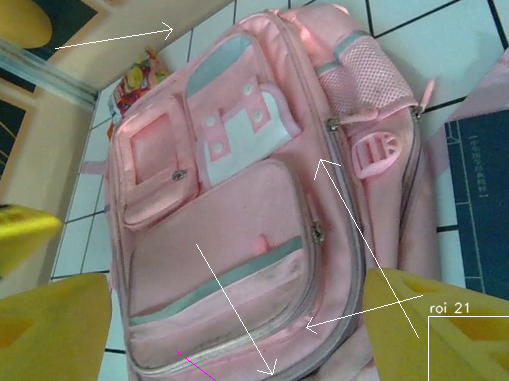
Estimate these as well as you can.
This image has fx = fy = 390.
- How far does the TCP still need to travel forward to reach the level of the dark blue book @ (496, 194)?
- 13.9 cm
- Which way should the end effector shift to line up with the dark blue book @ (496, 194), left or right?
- right
